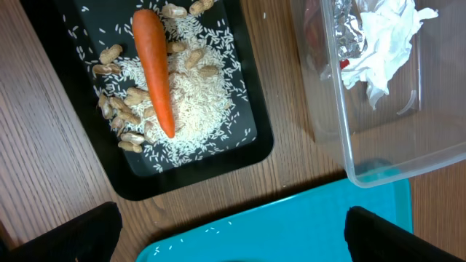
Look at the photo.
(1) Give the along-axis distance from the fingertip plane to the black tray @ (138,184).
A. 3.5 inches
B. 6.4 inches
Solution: B
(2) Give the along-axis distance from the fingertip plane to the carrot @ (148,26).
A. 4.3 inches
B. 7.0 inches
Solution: B
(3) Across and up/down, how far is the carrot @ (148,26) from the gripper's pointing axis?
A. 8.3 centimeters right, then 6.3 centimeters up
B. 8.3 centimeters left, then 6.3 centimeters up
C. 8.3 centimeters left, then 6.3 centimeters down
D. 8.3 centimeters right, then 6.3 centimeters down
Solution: B
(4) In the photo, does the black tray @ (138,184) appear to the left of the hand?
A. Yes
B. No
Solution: A
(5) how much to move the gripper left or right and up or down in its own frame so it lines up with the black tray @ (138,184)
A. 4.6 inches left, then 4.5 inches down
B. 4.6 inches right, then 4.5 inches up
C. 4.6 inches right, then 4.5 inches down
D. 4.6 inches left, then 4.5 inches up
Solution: A
